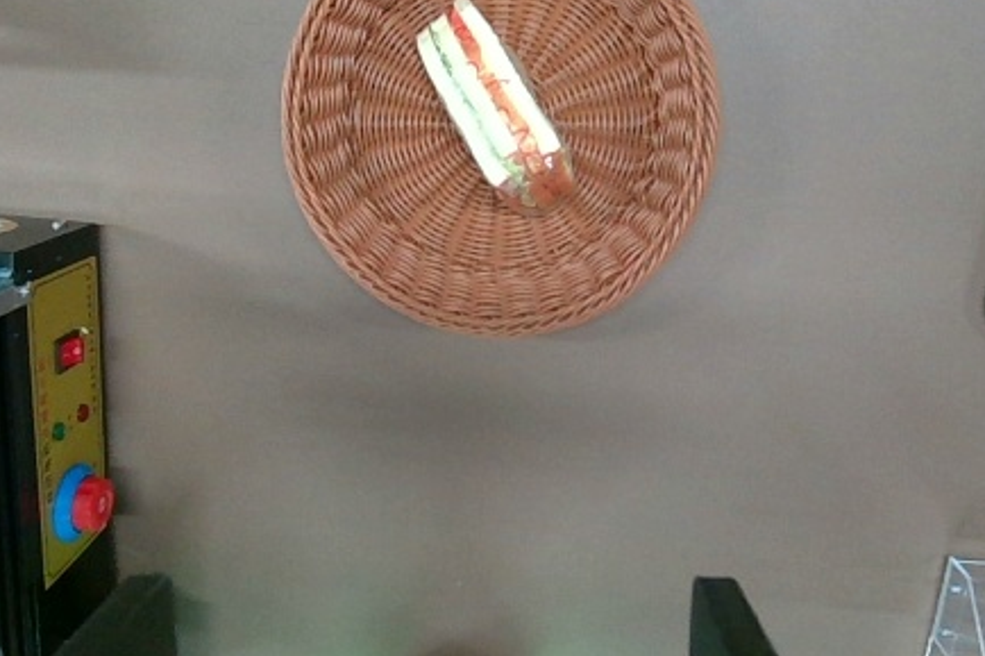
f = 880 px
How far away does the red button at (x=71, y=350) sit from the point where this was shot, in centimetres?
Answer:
~64.1 cm.
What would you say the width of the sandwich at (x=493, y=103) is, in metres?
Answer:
~0.050 m.
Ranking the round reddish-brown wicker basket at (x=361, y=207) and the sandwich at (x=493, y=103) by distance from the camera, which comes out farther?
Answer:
The round reddish-brown wicker basket.
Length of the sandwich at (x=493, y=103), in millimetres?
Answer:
~143 mm.
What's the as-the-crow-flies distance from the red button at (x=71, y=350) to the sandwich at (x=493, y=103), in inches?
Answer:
~14.3 in.
